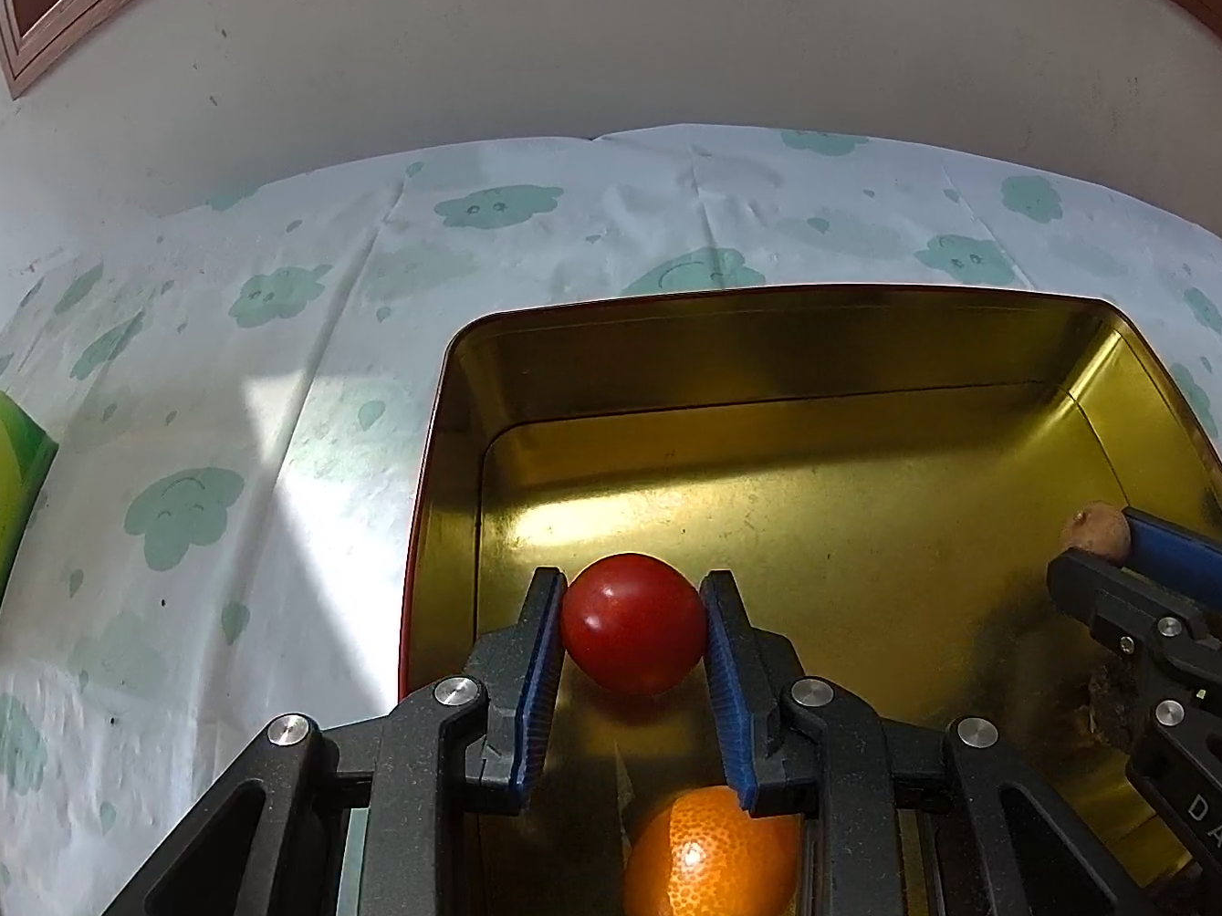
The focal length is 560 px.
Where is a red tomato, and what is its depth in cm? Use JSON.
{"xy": [634, 621], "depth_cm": 10.0}
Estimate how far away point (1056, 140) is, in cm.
38.8
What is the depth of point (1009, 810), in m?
0.051
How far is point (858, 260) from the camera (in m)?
0.238
